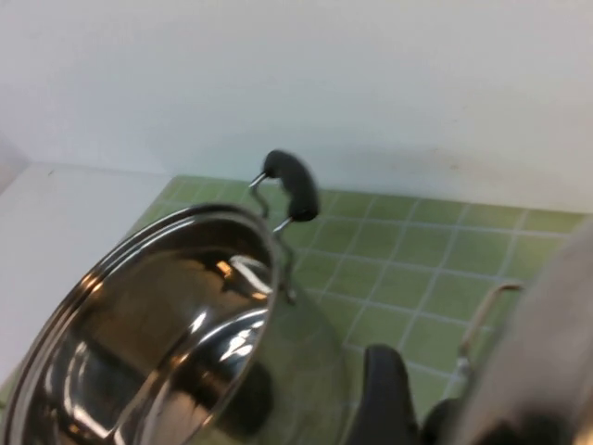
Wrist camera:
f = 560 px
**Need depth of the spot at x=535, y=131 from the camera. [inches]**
Roughly 15.1 in.

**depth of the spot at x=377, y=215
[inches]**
Looks like 20.0 in.

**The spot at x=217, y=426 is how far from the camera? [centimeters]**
Around 29.7 cm.

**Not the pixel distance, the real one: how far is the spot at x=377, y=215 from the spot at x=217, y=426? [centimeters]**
26.9 cm or so.

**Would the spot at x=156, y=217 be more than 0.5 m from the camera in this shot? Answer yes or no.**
Yes

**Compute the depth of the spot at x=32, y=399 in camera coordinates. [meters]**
The camera is 0.402 m from the spot at x=32, y=399.

